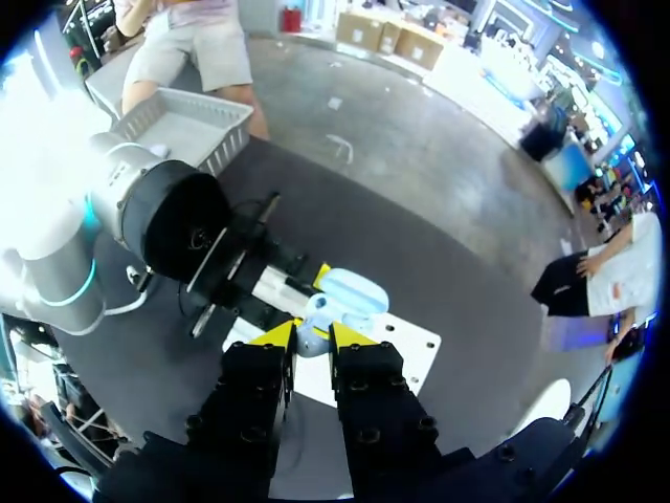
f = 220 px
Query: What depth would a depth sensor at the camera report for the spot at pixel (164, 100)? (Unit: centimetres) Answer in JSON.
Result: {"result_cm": 35.3}
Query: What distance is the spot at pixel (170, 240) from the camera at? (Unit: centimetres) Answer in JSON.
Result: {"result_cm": 10.6}
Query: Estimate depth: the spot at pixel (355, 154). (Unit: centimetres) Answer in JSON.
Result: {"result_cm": 132.7}
